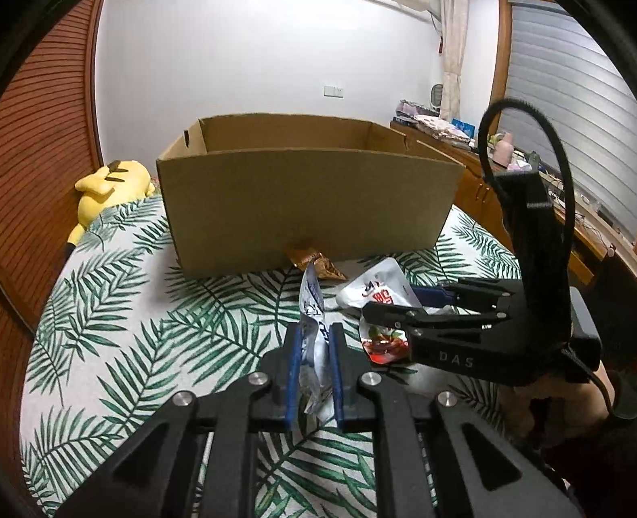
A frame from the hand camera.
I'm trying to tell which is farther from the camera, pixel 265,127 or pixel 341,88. Pixel 341,88.
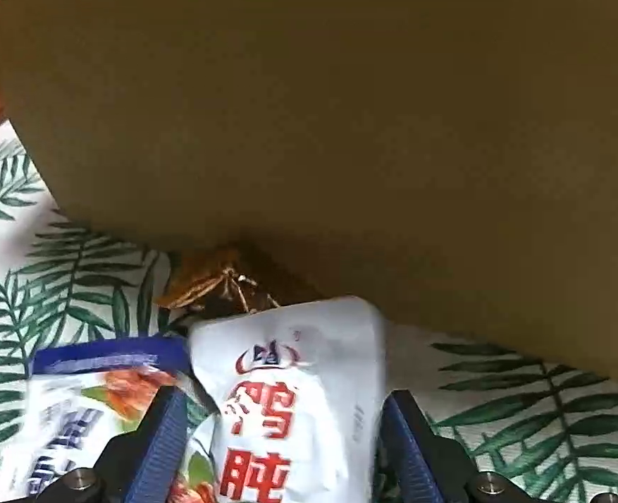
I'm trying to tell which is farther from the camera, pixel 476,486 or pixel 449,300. Pixel 449,300.
